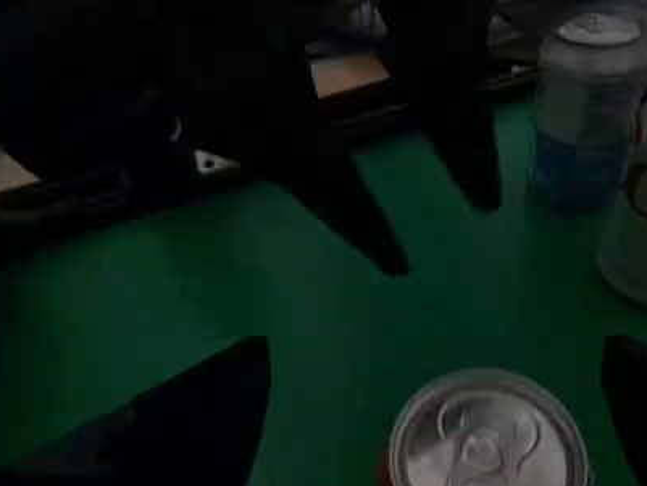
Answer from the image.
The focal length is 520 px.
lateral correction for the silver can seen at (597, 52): right
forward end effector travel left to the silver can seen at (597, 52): 24.3 cm
